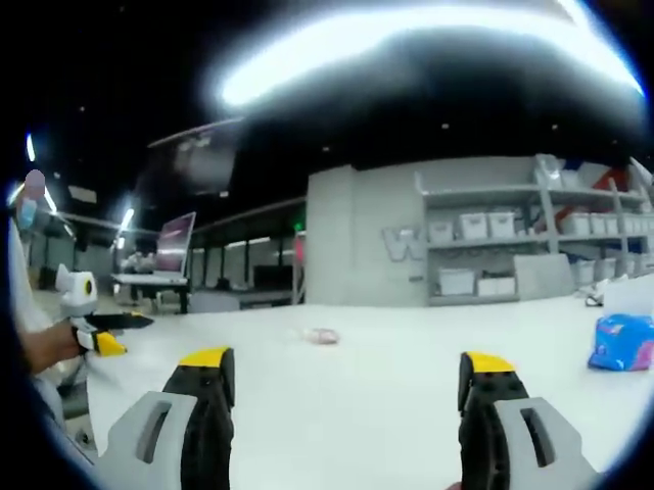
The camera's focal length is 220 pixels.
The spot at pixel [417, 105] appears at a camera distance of 2.23 m.
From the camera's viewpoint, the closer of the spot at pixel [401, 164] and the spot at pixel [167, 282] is the spot at pixel [167, 282].
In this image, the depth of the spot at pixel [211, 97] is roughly 1.79 m.
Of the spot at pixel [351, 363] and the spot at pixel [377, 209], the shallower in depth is the spot at pixel [351, 363].
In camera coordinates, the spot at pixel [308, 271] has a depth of 3.38 m.
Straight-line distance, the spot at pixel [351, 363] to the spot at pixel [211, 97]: 3.03 m.
